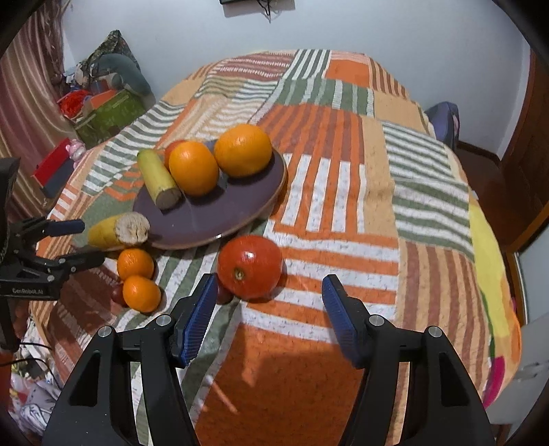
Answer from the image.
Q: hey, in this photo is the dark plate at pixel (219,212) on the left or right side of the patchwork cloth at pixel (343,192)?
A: left
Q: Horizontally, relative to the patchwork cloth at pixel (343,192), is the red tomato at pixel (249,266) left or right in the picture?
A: left
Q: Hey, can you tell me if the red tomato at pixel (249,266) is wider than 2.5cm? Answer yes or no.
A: yes
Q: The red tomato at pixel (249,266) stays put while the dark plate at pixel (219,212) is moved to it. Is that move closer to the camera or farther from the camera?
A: closer
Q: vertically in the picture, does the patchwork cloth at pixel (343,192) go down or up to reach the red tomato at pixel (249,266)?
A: down
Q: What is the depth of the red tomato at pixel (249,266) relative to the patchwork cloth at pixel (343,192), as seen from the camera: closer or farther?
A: closer
